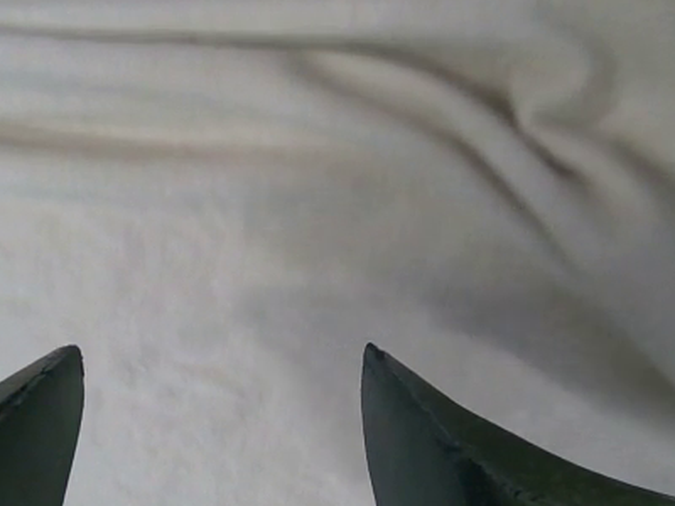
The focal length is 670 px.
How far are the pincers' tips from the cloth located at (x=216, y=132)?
65 mm.
